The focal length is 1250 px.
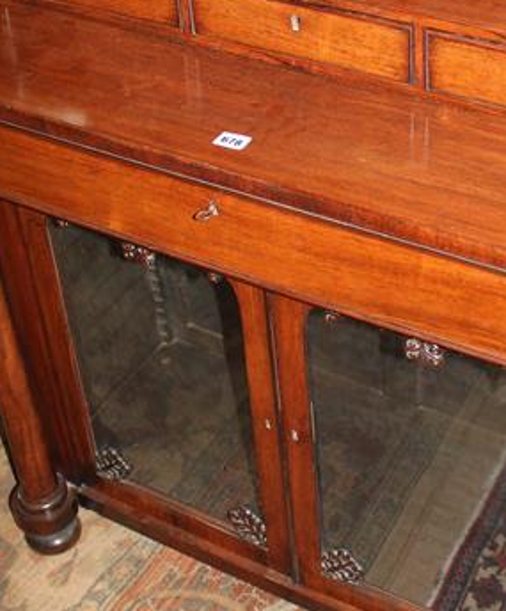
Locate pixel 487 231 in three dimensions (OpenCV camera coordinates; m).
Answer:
(0.24, -0.08, 1.27)

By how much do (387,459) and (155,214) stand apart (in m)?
0.47

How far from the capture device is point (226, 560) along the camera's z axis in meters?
1.98

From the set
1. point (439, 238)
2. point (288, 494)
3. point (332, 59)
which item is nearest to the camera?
point (439, 238)

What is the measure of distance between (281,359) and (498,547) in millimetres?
385

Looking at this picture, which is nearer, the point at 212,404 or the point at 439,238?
the point at 439,238

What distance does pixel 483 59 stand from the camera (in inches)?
55.3

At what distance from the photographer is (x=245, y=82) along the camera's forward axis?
155cm

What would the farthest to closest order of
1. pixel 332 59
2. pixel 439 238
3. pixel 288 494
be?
pixel 288 494 > pixel 332 59 > pixel 439 238

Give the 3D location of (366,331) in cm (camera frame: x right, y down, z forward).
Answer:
(14, 3, 151)

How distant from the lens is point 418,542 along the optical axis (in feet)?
5.80

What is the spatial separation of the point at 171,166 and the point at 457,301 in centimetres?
37

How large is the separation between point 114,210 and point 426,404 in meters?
0.47

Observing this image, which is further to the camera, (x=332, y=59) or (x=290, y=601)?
(x=290, y=601)

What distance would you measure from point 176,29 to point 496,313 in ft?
2.01

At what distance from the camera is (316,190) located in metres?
1.35

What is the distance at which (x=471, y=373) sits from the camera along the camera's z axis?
148 cm

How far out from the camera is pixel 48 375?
1.97 meters

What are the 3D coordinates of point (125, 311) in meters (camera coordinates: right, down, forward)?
(-0.19, 0.01, 1.83)

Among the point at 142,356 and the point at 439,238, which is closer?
the point at 439,238

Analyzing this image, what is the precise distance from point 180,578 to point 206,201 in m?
0.87

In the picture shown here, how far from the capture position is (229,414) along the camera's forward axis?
1.81 m

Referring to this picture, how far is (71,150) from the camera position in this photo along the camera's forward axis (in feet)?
5.15
